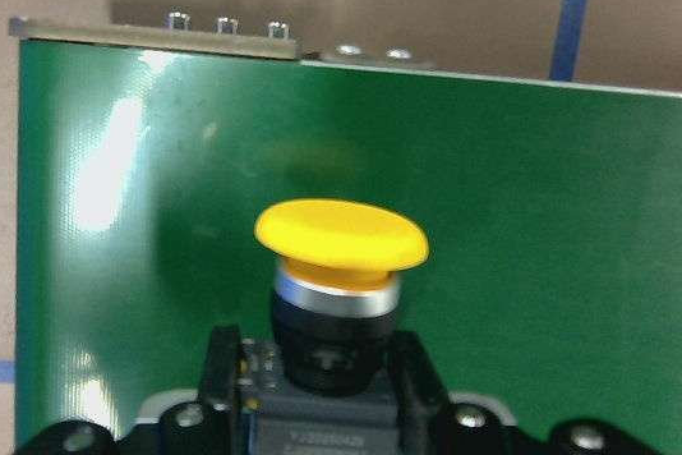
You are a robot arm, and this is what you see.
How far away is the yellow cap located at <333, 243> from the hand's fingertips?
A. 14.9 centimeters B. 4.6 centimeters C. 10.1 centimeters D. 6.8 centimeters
B

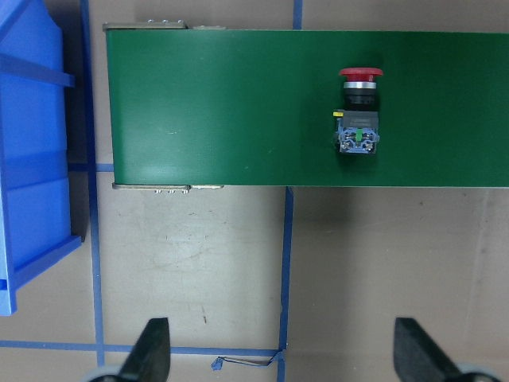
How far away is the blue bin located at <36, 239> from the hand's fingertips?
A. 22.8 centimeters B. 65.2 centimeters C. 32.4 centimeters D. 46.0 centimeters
C

